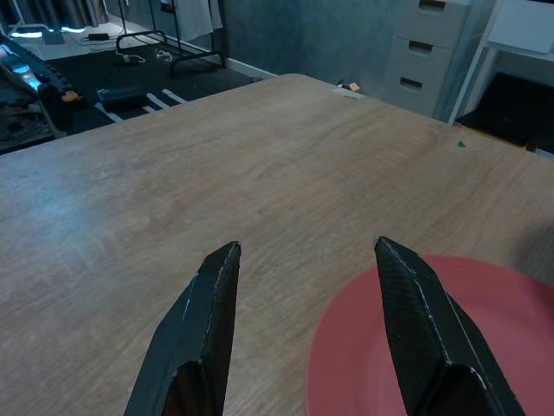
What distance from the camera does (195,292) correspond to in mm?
78

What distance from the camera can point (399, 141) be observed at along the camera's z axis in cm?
42.8

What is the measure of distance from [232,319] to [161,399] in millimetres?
31

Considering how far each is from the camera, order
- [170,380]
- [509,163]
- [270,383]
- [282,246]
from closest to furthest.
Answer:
[170,380]
[270,383]
[282,246]
[509,163]

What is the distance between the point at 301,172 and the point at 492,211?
7.16 inches

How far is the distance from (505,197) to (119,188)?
37.1 centimetres

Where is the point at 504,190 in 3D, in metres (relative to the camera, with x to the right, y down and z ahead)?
(0.223, -0.017, 0.350)

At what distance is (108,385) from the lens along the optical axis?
0.189 m

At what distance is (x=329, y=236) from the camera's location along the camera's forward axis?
0.290 metres

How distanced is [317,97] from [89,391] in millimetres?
464

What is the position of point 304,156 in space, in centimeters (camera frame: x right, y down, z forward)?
(2.7, -5.6, 39.3)

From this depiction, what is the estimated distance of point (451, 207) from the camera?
1.070 feet

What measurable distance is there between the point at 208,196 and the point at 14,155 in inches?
9.11

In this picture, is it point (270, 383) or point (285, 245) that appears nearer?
point (270, 383)

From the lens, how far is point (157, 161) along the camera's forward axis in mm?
378

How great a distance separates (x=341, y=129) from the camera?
1.472 feet

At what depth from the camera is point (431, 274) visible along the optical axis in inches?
3.29

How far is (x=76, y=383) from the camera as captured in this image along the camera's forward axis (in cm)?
19.0

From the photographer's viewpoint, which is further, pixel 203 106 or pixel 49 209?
pixel 203 106

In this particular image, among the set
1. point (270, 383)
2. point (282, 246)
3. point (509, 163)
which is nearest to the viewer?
point (270, 383)

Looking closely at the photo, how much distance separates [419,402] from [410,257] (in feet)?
0.108

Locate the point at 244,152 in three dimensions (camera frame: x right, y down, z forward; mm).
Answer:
(-40, -62, 397)
